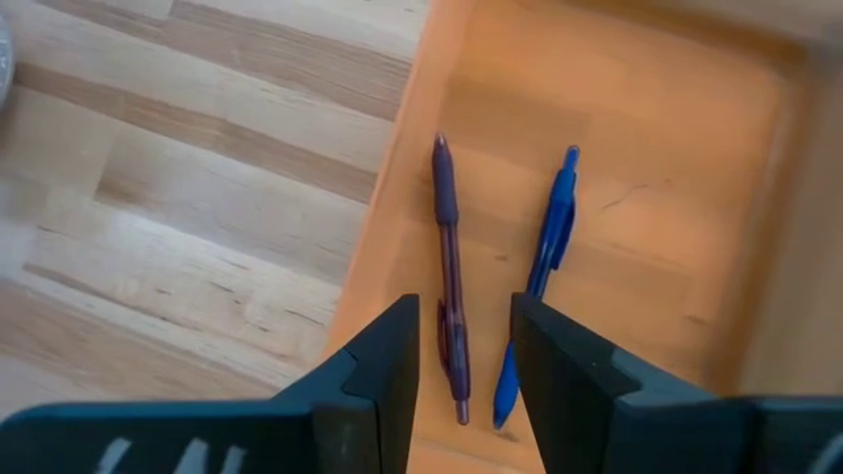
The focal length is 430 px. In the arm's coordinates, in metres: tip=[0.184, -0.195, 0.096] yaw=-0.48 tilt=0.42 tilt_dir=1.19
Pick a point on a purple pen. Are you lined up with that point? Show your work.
Purple pen: at (448, 263)
Where the gripper would land: (461, 287)
Error right in the picture ≈ -0.006 m
Error up in the picture ≈ 0.012 m
Picture right, in the arm's axes = (cos(yaw), sin(yaw)) = (cos(-0.48), sin(-0.48)) = (0.887, -0.462)
Picture up, in the arm's axes = (-sin(yaw), cos(yaw)) = (0.462, 0.887)
Move = error right × picture right + error up × picture up = -0.006 × (0.887, -0.462) + 0.012 × (0.462, 0.887) = (0.000, 0.013) m
New position = tip + move = (0.184, -0.195) + (0.000, 0.013) = (0.184, -0.182) m
Distance to move = √(0.000² + 0.013²) = 0.013 m
Lined up (within 0.02 m)? 0.013 < 0.02, so yes
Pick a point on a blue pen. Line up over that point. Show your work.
Blue pen: at (543, 285)
Where the gripper would land: (461, 287)
Error right in the picture ≈ 0.041 m
Error up in the picture ≈ 0.002 m
Picture right, in the arm's axes = (cos(yaw), sin(yaw)) = (cos(-0.48), sin(-0.48)) = (0.887, -0.462)
Picture up, in the arm's axes = (-sin(yaw), cos(yaw)) = (0.462, 0.887)
Move = error right × picture right + error up × picture up = 0.041 × (0.887, -0.462) + 0.002 × (0.462, 0.887) = (0.037, -0.017) m
New position = tip + move = (0.184, -0.195) + (0.037, -0.017) = (0.221, -0.212) m
Distance to move = √(0.037² + (-0.017)²) = 0.041 m
Lined up before the move (within 0.02 m)? 0.041 ≥ 0.02, so no
